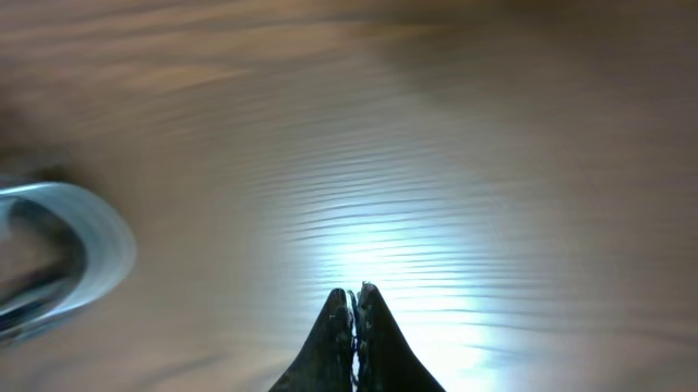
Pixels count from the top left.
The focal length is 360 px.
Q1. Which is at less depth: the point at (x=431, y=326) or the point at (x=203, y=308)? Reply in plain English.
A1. Of the point at (x=431, y=326) and the point at (x=203, y=308), the lower depth value goes to the point at (x=431, y=326).

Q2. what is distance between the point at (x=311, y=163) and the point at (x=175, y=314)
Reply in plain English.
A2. Between the point at (x=311, y=163) and the point at (x=175, y=314), the distance is 15.4 centimeters.

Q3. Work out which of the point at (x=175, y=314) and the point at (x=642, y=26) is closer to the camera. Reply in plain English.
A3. Comparing how far the point at (x=175, y=314) and the point at (x=642, y=26) are from the camera, the nearer is the point at (x=642, y=26).

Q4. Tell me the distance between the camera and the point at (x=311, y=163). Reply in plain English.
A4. The z-distance from the camera to the point at (x=311, y=163) is 19.9 centimeters.

